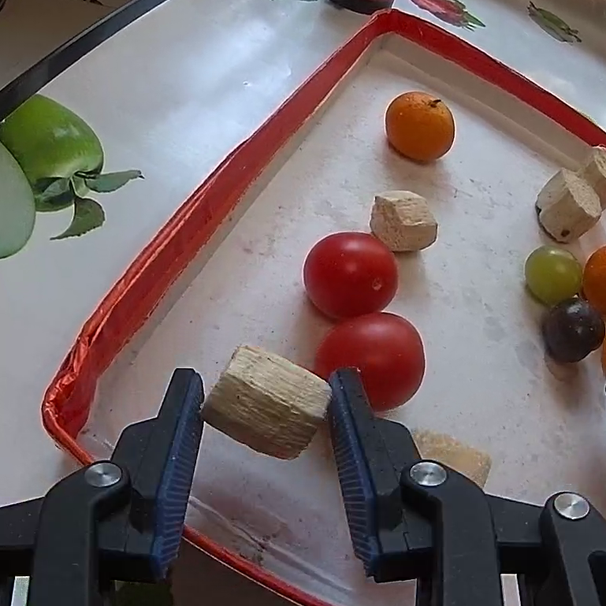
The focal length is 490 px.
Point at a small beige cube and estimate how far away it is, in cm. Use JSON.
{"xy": [403, 221], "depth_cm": 17.7}
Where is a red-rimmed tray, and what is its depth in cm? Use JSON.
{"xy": [298, 563], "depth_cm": 12.2}
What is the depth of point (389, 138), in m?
0.225
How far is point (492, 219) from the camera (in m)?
0.219
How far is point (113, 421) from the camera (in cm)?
13.6
